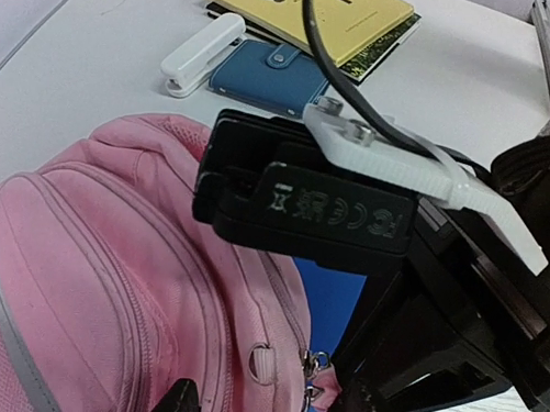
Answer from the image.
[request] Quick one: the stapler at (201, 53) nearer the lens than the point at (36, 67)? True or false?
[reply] True.
